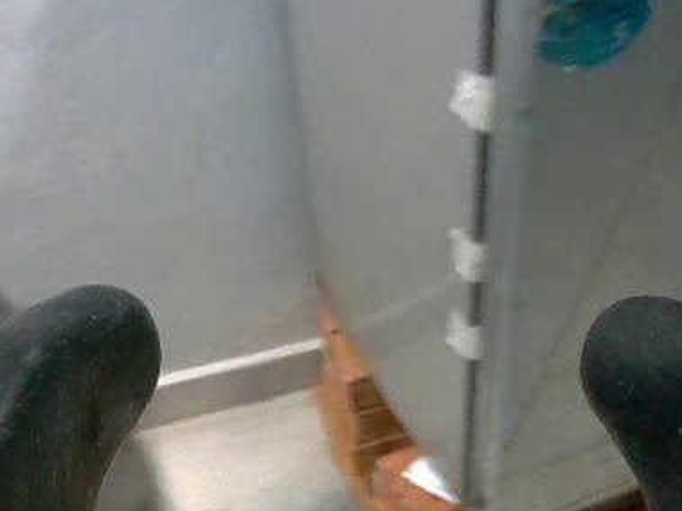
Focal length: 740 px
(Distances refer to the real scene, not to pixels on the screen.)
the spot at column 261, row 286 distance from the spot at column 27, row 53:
0.402 metres
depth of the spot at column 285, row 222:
0.936 metres
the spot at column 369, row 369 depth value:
0.859 metres
